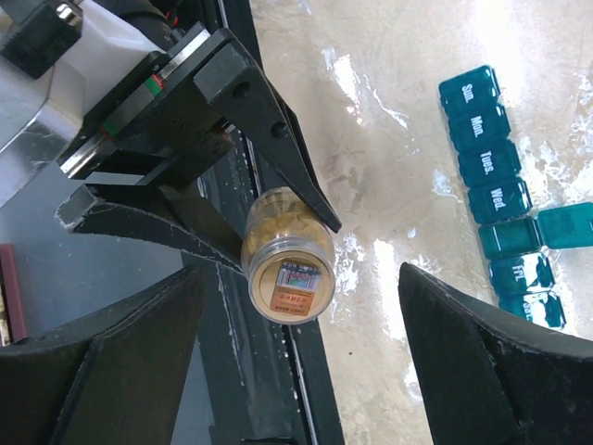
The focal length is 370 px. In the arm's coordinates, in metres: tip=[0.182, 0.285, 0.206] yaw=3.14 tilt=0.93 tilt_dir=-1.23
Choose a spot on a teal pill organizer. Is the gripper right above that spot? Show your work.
Teal pill organizer: at (473, 90)
Where the gripper would land: (312, 268)
Gap right in the picture ≈ 0.066 m
Gap up in the picture ≈ 0.119 m
Picture right, in the arm's axes = (cos(yaw), sin(yaw)) = (cos(3.14), sin(3.14)) = (-1.000, 0.002)
Picture up, in the arm's axes = (-sin(yaw), cos(yaw)) = (-0.002, -1.000)
Move = gap right × picture right + gap up × picture up = 0.066 × (-1.000, 0.002) + 0.119 × (-0.002, -1.000) = (-0.066, -0.119) m
New position = tip + move = (0.182, 0.285) + (-0.066, -0.119) = (0.116, 0.166) m
Length of the move = √((-0.066)² + (-0.119)²) = 0.136 m
Lined up (within 0.02 m)? 0.136 ≥ 0.02, so no
